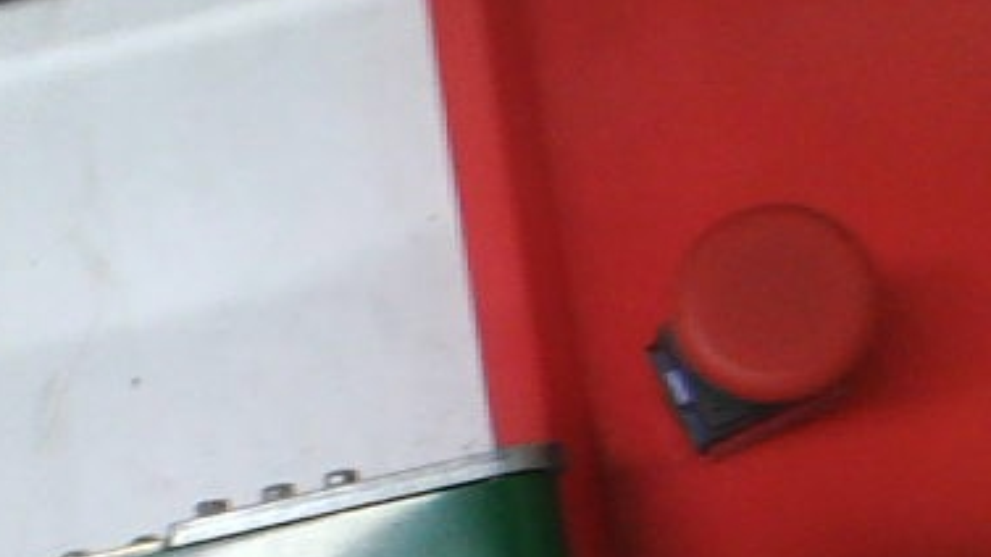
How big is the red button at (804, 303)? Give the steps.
Real size ≈ 3.5 cm
Endpoints: (676, 303), (874, 303)
Apparent size = 874 − 676 = 198 px
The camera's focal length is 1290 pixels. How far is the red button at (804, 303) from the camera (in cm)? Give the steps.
Distance = focal length × real size / apparent size = 1290 × 3.5 / 198 = 22.8 cm
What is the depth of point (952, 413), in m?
0.306
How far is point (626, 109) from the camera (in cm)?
33.4
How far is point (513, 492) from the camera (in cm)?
25.3
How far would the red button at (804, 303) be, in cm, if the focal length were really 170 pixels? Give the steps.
Distance = focal length × real size / apparent size = 170 × 3.5 / 198 = 3.0 cm
